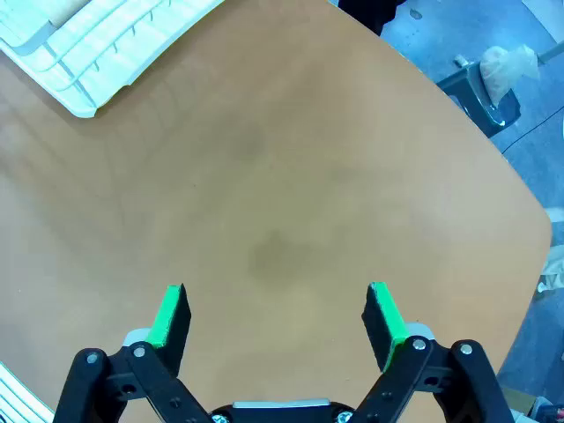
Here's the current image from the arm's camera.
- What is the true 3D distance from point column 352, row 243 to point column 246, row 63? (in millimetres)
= 229
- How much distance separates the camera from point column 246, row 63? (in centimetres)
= 32.5
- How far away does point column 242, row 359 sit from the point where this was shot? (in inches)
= 11.5
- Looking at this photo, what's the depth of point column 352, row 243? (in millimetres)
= 326
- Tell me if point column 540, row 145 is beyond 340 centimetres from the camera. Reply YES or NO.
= NO
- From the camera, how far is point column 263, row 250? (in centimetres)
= 30.8
